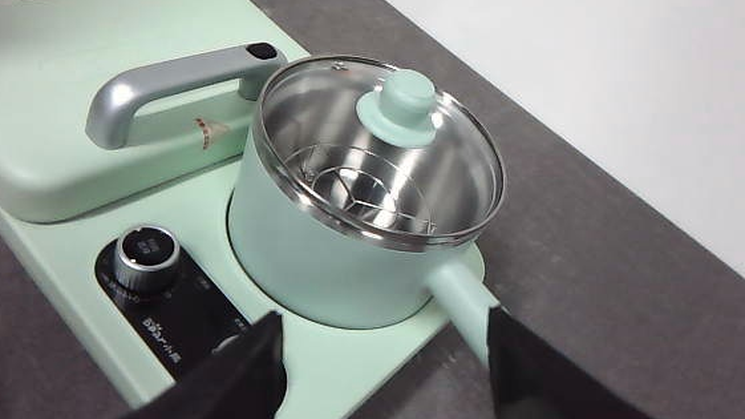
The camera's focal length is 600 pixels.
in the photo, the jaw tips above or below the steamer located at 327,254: below
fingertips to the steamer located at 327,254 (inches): 8.0
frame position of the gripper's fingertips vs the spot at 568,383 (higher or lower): higher
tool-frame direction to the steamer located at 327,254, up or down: down
